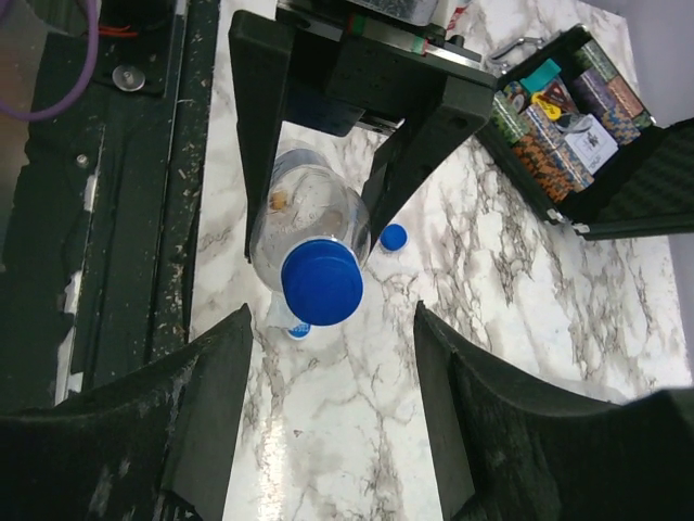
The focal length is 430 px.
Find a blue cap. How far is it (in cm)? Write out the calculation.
Pixel: (321, 276)
Opposite edges: (308, 241), (335, 322)
Size in pixels = √((335 − 308)² + (322 − 241)²) = 85 px
True size ≈ 3.2 cm
Distance from the camera = focal length × true size ÷ size in pixels = 430 × 3.2 ÷ 85 = 16.2 cm
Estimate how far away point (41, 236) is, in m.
0.382
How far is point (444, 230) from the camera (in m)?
0.532
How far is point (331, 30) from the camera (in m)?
0.153
